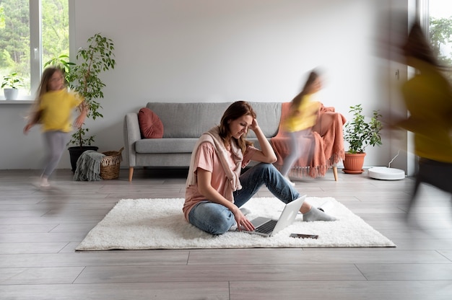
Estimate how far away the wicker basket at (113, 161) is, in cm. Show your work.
Opposite edges: (123, 147), (102, 179)
Real span ≈ 41.9 cm
Span in the image = √((123 − 102)² + (179 − 147)²) = 38 px
Focal length ≈ 480 px
Depth = focal length × real span / span in the image = 480 × 41.9 / 38 = 529.3 cm
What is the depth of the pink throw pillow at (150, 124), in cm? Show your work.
Opposite edges: (147, 107), (147, 138)
Real span ≈ 35.5 cm
Span in the image = 138 − 107 = 31 px
Depth = focal length × real span / span in the image = 480 × 35.5 / 31 = 549.7 cm
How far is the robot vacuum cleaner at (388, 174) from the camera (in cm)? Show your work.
Opposite edges: (367, 172), (405, 175)
Real span ≈ 40.5 cm
Span in the image = √((405 − 367)² + (175 − 172)²) = 38 px
Depth = focal length × real span / span in the image = 480 × 40.5 / 38 = 511.6 cm
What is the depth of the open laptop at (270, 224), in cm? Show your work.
Opposite edges: (246, 232), (301, 205)
Real span ≈ 37.1 cm
Span in the image = √((301 − 246)² + (232 − 205)²) = 61 px
Depth = focal length × real span / span in the image = 480 × 37.1 / 61 = 291.9 cm
